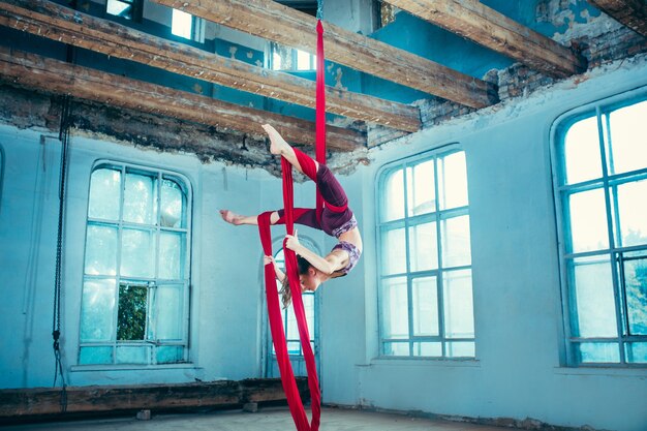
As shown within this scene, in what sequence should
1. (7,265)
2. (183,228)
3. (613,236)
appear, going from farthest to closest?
(183,228) > (7,265) > (613,236)

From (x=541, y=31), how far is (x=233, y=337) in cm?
486

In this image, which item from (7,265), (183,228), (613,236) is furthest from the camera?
(183,228)

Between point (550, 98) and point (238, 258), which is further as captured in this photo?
point (238, 258)

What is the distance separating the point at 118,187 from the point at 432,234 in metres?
3.65

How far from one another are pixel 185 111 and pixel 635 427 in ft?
16.4

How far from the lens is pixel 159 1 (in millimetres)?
4012

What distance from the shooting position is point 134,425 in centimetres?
570

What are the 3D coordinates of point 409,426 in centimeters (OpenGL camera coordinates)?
(80, -196, -546)

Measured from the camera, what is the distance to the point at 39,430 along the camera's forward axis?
17.5ft

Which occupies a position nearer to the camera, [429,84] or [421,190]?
[429,84]

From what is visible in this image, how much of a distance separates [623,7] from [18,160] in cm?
572

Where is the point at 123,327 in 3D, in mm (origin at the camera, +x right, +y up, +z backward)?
(-2252, -1257, -6613)

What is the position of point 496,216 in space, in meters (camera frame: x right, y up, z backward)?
(1.70, -0.01, -5.76)

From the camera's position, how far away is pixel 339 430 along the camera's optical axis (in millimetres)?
5266

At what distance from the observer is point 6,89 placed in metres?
6.20

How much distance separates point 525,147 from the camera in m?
5.59

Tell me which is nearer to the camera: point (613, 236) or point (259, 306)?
point (613, 236)

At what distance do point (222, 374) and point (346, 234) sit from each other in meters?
3.69

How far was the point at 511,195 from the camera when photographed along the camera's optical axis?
566 cm

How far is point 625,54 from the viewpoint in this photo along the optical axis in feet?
16.1

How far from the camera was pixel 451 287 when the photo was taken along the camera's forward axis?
6.23 m

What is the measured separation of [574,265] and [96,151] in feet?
16.9
